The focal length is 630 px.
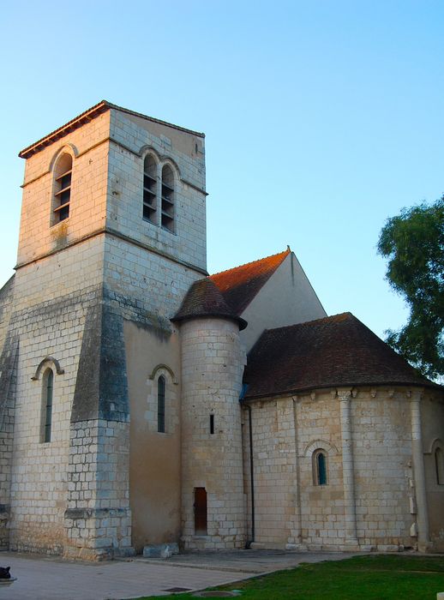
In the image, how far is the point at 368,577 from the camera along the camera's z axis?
11656 mm

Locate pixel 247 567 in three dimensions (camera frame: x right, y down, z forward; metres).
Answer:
(0.55, 5.81, 13.65)

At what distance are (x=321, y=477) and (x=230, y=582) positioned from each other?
664cm

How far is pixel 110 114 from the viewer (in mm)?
20469

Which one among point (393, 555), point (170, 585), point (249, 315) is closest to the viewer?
point (170, 585)

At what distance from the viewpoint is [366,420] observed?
17.7 metres

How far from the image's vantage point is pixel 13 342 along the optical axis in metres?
20.9

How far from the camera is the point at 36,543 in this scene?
1775 centimetres

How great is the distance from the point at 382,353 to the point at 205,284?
21.3 feet

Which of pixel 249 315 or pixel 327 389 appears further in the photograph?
pixel 249 315

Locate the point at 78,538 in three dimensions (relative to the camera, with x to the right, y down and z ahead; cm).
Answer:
(-364, 605, 1589)

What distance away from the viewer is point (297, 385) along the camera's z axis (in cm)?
1866

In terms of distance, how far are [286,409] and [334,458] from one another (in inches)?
81.5

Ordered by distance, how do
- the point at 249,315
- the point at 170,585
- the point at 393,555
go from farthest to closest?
the point at 249,315, the point at 393,555, the point at 170,585

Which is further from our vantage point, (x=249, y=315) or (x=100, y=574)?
(x=249, y=315)

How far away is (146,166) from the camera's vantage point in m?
22.0

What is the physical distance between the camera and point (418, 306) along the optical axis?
17.7 metres

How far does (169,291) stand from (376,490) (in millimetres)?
8962

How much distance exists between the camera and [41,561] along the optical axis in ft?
52.4

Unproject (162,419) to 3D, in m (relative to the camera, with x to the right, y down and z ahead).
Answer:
(-1.82, 3.66, 19.19)

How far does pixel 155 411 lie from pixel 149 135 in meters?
9.61

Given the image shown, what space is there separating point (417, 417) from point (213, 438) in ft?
19.8

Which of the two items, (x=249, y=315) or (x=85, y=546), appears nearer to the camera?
(x=85, y=546)
